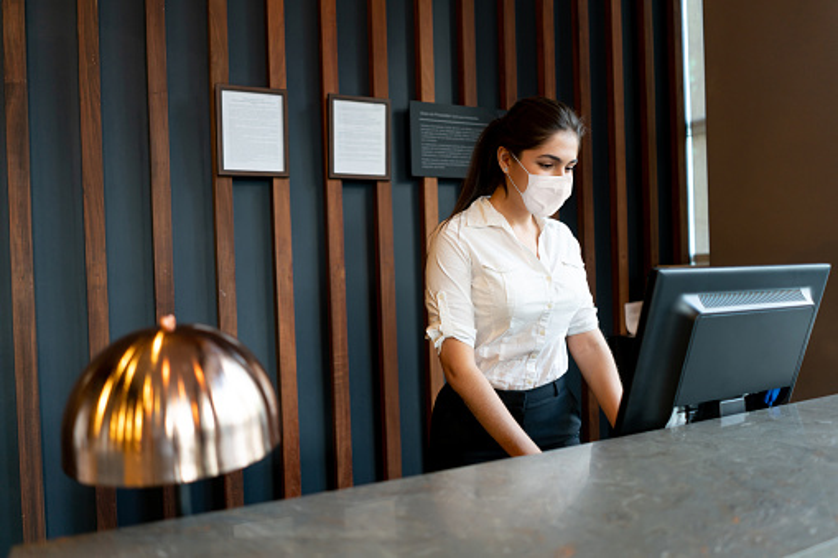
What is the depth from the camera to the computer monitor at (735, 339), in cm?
109.8
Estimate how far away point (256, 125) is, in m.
2.314
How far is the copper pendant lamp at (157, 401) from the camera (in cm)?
55.4
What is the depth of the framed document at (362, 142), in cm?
251.4
